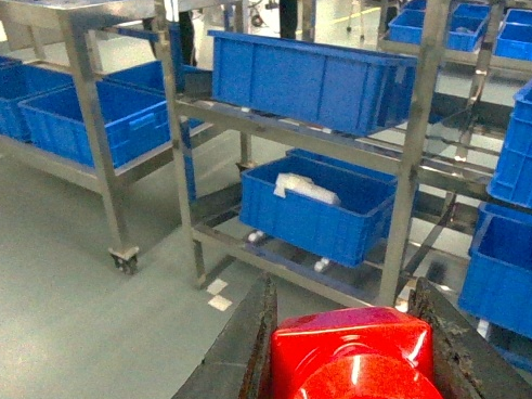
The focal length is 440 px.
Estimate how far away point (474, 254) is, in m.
1.033
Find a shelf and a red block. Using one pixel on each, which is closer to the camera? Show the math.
Shelf: at (416, 139), depth: about 83.6 cm
Red block: at (358, 377), depth: about 6.9 cm
Depths: 6.9 < 83.6
Closer to the camera: red block
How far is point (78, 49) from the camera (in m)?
1.141
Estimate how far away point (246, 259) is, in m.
1.257
